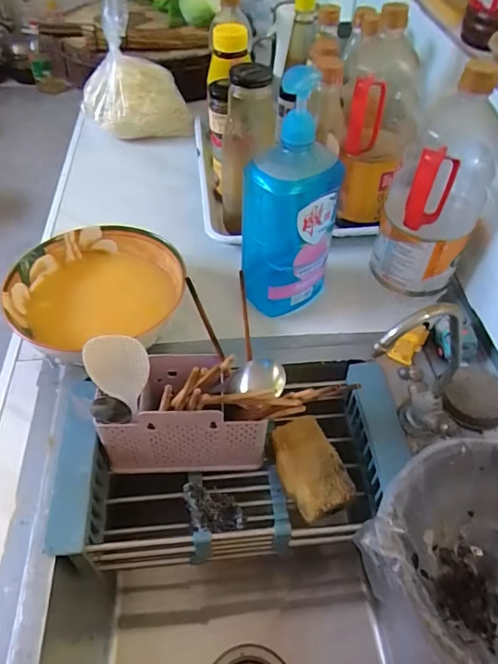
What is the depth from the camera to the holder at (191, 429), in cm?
54.0
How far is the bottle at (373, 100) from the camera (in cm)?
65.8
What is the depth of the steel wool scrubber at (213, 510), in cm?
52.0
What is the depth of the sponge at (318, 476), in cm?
54.1
